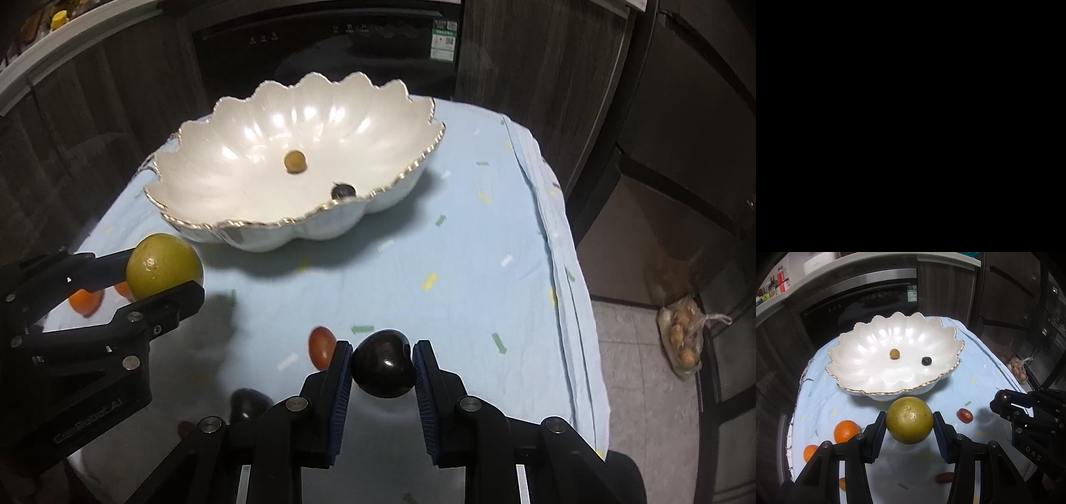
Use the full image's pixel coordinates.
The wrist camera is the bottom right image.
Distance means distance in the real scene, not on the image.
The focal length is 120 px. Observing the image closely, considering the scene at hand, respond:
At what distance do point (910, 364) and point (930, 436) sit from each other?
0.496 feet

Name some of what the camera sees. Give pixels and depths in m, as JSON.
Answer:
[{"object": "reddish fruit", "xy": [944, 477], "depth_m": 0.116}, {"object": "red cherry tomato", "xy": [965, 416], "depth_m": 0.172}, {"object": "yellow-green citrus", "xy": [909, 420], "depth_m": 0.093}, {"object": "light blue tablecloth", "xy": [979, 372], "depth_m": 0.238}]

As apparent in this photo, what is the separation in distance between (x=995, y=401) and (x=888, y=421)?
13.6cm

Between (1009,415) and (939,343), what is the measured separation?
222mm

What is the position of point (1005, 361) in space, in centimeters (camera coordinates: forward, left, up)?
(84.3, -90.0, 21.8)

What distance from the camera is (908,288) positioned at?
398 millimetres

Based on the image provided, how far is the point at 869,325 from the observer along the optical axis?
294mm

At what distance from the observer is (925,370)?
24.1 centimetres

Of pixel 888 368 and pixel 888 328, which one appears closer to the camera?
pixel 888 368

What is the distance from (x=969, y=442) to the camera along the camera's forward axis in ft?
0.21

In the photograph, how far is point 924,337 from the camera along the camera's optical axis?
300 millimetres

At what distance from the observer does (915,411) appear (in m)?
0.10

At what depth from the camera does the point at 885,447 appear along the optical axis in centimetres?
15.9

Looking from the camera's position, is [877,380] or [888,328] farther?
[888,328]

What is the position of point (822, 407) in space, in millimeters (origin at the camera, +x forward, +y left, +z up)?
(199, 186, -49)

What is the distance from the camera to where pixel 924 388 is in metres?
0.15

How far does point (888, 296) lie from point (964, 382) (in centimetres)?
47.1

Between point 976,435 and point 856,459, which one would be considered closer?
point 856,459
